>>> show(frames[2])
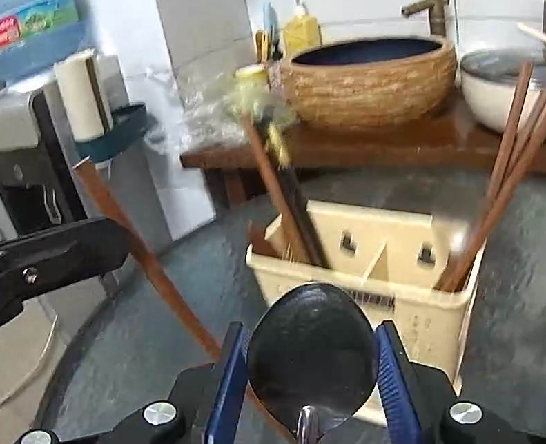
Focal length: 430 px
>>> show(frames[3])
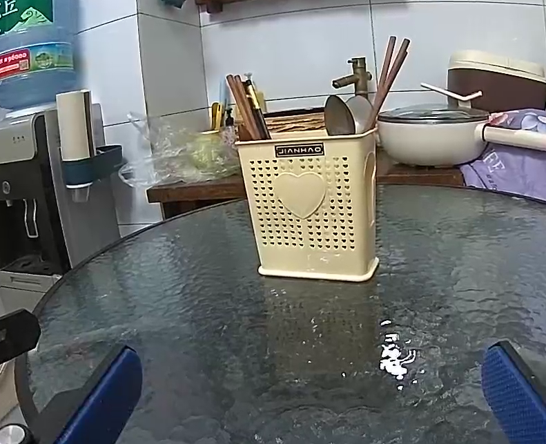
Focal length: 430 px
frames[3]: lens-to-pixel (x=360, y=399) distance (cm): 27.1
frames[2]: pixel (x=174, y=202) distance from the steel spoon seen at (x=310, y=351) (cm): 105.5
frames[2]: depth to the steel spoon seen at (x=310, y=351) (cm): 11.2
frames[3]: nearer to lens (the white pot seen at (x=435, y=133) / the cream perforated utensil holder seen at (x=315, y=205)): cream perforated utensil holder
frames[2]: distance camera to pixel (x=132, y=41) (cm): 89.4
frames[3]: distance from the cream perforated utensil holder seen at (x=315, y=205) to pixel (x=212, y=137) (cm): 81.3
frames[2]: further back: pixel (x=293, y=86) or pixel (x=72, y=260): pixel (x=293, y=86)
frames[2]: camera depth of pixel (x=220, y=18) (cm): 104.0
